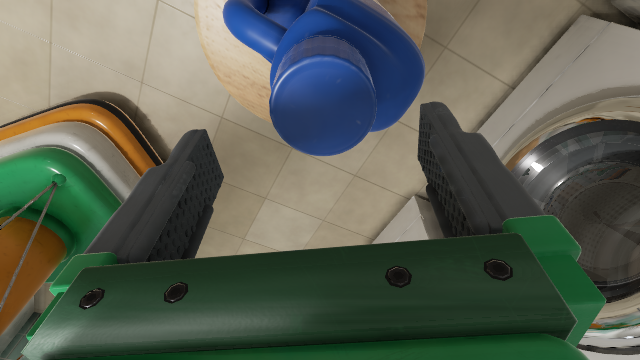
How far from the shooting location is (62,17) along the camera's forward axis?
81.6 centimetres

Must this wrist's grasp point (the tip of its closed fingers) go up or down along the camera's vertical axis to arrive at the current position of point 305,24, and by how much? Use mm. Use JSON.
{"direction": "up", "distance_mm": 76}

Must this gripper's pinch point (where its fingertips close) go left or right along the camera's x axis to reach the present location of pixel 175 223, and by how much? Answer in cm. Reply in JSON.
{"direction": "left", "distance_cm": 4.8}

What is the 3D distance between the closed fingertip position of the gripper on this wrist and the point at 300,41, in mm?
71

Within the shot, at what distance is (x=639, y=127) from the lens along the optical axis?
54.5 centimetres

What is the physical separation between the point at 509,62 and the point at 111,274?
1.03 metres

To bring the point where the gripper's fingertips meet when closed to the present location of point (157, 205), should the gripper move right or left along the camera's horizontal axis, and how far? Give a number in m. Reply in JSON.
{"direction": "left", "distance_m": 0.050}

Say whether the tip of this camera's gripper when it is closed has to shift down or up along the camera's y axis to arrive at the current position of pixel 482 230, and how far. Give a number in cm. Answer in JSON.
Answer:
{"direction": "down", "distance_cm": 3.0}

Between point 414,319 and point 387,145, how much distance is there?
3.278 ft

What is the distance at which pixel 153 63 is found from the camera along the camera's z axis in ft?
2.89

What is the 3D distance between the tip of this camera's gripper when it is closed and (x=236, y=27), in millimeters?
115

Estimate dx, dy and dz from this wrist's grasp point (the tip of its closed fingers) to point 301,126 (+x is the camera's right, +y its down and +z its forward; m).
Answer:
(-0.007, -0.011, 0.023)

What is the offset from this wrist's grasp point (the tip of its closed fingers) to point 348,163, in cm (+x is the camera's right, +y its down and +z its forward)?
(9.5, -3.7, 91.3)

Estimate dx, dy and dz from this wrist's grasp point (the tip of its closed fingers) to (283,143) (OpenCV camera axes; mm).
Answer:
(-112, -97, 871)

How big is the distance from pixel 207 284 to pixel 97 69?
106.2 centimetres

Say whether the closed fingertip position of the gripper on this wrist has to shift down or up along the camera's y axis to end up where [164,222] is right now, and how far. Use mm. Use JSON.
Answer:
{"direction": "down", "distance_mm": 31}

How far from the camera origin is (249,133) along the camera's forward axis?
39.51 inches

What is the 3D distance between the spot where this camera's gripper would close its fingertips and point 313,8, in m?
0.10

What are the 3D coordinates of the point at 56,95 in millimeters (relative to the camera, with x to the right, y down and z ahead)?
(-754, -242, 936)

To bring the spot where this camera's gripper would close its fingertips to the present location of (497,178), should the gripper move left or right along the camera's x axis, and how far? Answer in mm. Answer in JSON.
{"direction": "right", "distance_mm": 53}
